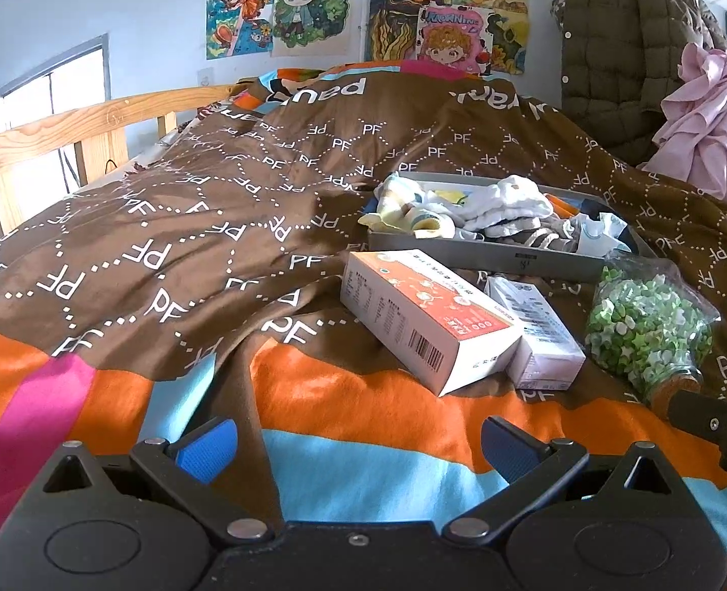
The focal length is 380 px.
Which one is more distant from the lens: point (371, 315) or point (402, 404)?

point (371, 315)

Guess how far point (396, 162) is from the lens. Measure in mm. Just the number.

610

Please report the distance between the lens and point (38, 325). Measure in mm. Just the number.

186

